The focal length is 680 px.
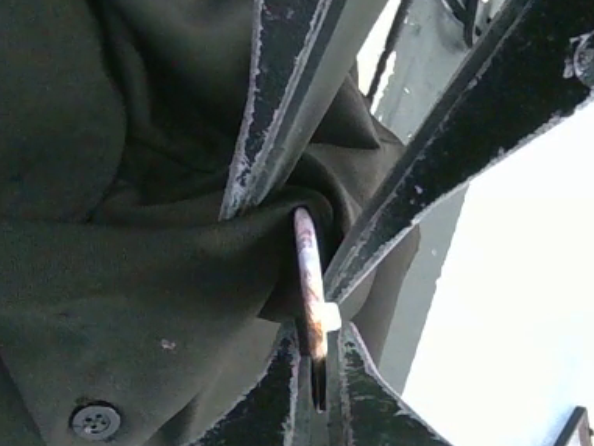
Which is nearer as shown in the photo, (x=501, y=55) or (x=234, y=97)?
(x=501, y=55)

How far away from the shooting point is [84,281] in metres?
0.144

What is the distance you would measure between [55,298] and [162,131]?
136 millimetres

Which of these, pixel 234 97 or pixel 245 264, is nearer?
pixel 245 264

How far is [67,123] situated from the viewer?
0.245 metres

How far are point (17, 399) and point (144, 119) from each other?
11.3 cm

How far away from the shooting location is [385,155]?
0.638 ft

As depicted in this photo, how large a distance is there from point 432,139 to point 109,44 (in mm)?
189

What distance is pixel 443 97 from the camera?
0.100 metres

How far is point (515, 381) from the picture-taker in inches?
21.27

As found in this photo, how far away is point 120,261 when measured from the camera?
0.145 m

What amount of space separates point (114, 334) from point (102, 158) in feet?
0.364

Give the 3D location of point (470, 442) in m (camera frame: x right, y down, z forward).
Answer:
(0.132, 0.166, 0.499)

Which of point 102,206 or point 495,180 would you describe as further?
point 495,180

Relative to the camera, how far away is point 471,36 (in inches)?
16.24

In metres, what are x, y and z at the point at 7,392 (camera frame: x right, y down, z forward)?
(-0.103, 0.060, 0.242)

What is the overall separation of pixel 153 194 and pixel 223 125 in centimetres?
4.1

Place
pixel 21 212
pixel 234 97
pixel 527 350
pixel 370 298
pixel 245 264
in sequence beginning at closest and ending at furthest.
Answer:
1. pixel 245 264
2. pixel 21 212
3. pixel 234 97
4. pixel 370 298
5. pixel 527 350

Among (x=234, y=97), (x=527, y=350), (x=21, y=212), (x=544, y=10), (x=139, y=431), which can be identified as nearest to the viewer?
(x=544, y=10)

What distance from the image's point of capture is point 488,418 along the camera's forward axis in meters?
0.514

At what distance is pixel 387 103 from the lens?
1.242 ft

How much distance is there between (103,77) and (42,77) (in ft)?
0.081

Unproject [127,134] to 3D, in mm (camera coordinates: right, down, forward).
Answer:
(-65, -34, 265)
